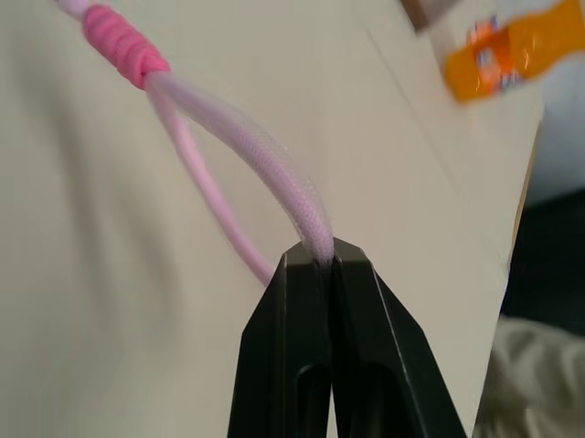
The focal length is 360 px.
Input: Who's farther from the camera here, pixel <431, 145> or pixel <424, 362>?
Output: pixel <431, 145>
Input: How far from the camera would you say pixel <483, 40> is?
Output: 35.0 cm
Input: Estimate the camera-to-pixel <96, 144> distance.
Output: 15.5 cm
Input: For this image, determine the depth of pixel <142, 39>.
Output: 10.3 cm
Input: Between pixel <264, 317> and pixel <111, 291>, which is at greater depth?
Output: pixel <111, 291>
